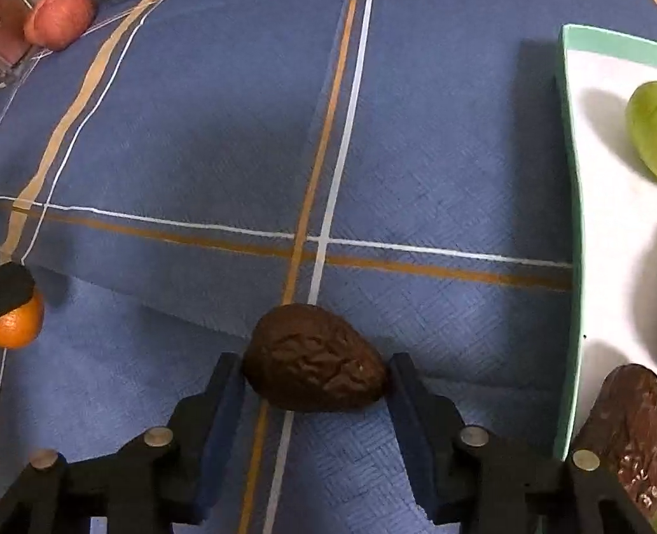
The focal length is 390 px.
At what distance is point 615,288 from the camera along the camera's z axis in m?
0.11

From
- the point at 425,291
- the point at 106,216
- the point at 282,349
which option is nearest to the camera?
the point at 282,349

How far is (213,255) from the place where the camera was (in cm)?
16.0

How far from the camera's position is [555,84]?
0.14 m

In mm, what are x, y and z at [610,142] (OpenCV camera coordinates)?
(119, -51, 126)

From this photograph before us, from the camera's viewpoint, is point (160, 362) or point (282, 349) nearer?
point (282, 349)

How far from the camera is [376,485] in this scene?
115 millimetres

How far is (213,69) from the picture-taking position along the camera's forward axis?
0.671 ft

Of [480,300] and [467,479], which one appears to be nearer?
[467,479]

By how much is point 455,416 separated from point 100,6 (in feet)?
1.70

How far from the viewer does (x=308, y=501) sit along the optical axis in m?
0.12

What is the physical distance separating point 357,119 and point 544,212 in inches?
3.47

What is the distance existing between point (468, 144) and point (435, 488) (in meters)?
0.13

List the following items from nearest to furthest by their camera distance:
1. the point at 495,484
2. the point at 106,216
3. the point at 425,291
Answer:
the point at 495,484, the point at 425,291, the point at 106,216

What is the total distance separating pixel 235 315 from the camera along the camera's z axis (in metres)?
0.15

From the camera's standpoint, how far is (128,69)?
238mm

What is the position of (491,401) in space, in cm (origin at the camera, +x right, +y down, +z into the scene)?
(5.4, 4.4, 11.4)

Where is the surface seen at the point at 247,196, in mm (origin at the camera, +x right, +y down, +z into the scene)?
(-35, -30, 165)

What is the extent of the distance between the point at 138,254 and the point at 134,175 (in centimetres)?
5.1

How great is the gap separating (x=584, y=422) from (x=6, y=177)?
41.7cm

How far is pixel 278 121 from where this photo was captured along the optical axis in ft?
0.57

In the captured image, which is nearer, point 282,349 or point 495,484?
point 495,484

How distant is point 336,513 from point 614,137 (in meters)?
0.18
